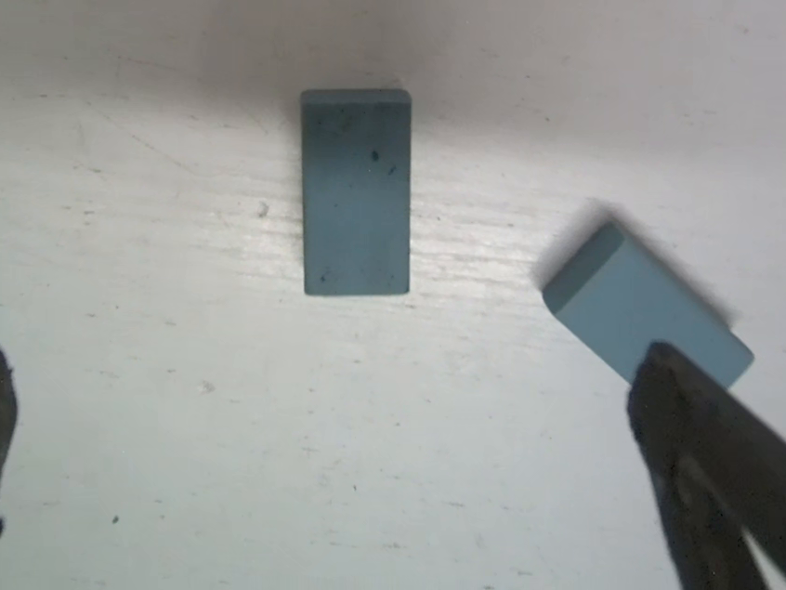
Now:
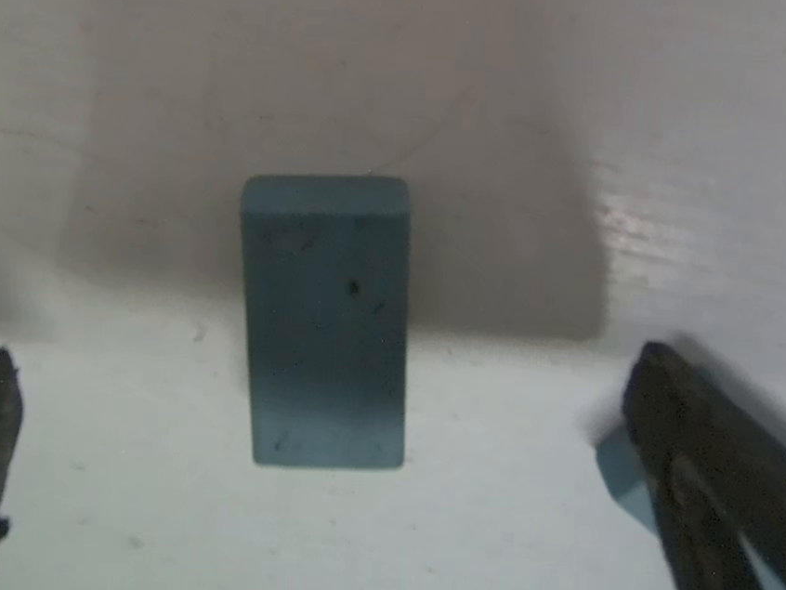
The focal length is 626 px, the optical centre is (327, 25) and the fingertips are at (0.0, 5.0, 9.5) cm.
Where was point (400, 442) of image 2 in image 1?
[407, 273]
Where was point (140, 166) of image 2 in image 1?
[230, 84]
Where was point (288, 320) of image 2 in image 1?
[331, 182]
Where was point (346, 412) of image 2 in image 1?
[370, 249]
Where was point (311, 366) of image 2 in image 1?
[346, 216]
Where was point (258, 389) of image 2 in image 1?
[309, 236]
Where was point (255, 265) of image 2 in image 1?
[310, 144]
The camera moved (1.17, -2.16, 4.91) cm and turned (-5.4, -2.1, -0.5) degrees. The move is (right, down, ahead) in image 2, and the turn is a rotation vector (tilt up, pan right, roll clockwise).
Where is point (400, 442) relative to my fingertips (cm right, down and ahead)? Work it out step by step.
In image 1: (407, 273)
Lens distortion: small
Without the rotation = (407, 273) rotated by (5.4, 2.1, 0.5) degrees = (426, 209)
Shift in y = 209 − 442 = -233 px
Pixels from centre = 209 − 25 = 184 px
Depth = (focal length × move down − pixels from centre × move ahead) ÷ shift = (626 × (-2.16) − 184 × 4.91) ÷ (-233) = (-1352.16 − 903.44) ÷ (-233) = -2255.6 ÷ (-233) = 9.7 cm
Right of the camera ≈ 1.1 cm
Down from the camera ≈ 6.0 cm
Offset = (right, down, depth) − fingertips = (1.1, 6.0, 9.7) − (0.0, 5.0, 9.5) = (1.1, 1.0, 0.2) cm
Between the fingers? yes
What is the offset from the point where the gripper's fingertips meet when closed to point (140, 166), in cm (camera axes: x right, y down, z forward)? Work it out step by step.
In image 1: (230, 84)
Lens distortion: small
Without the rotation = (230, 84) rotated by (5.4, 2.1, 0.5) degrees = (254, 24)
Shift in y = 24 − 166 = -142 px
Pixels from centre = 24 − 25 = -1 px
Depth = (focal length × move down − pixels from centre × move ahead) ÷ shift = (626 × (-2.16) − (-1) × 4.91) ÷ (-142) = (-1352.16 − (-4.91)) ÷ (-142) = -1347.25 ÷ (-142) = 9.5 cm
Right of the camera = (x − centre x) × depth ÷ focal length = (140 − 327) × 9.5 ÷ 626 = -2.8 cm
Down from the camera = (y − centre y) × depth ÷ focal length = (166 − 25) × 9.5 ÷ 626 = 2.1 cm
Offset = (right, down, depth) − fingertips = (-2.8, 2.1, 9.5) − (0.0, 5.0, 9.5) = (-2.8, -2.9, 0.0) cm
Between the fingers? no
